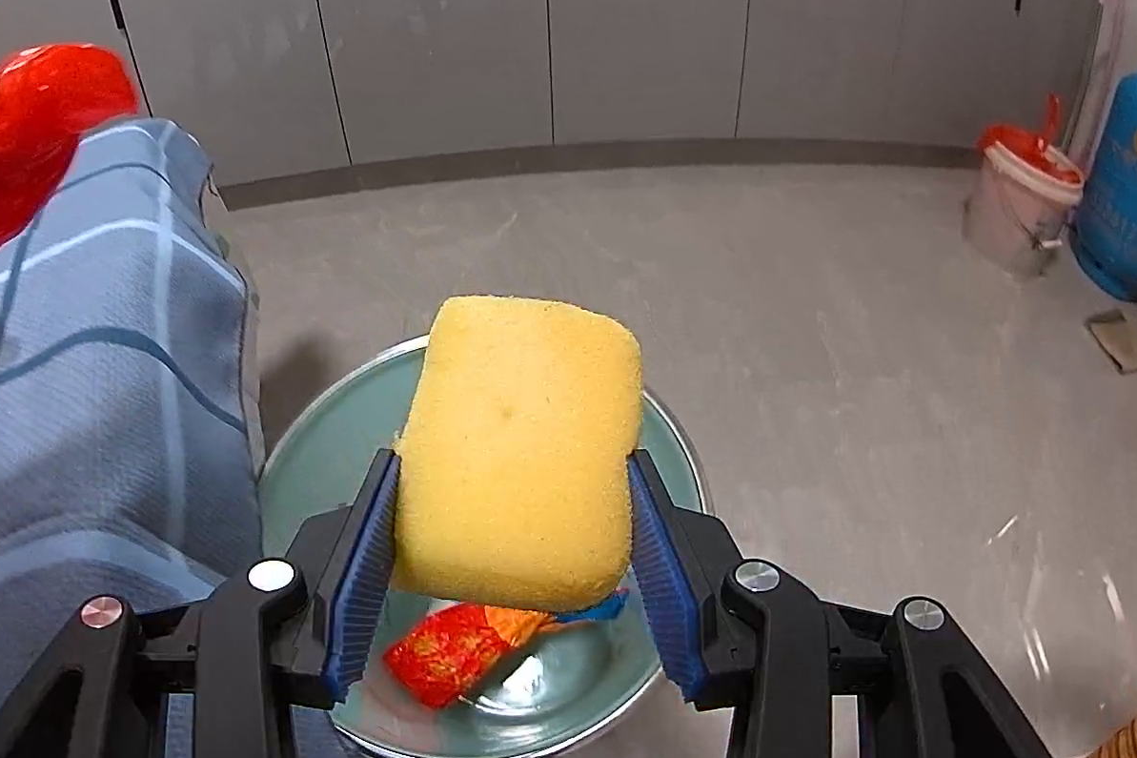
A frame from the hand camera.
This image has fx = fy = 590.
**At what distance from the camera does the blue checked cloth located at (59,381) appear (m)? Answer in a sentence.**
The depth of the blue checked cloth located at (59,381) is 0.183 meters.

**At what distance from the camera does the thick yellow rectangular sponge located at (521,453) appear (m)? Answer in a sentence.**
The depth of the thick yellow rectangular sponge located at (521,453) is 0.114 meters.

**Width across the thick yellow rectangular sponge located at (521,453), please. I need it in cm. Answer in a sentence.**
The width of the thick yellow rectangular sponge located at (521,453) is 4.7 centimeters.

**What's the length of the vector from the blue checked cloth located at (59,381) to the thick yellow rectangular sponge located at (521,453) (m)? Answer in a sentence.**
Measured point to point, the blue checked cloth located at (59,381) and the thick yellow rectangular sponge located at (521,453) are 0.193 meters apart.

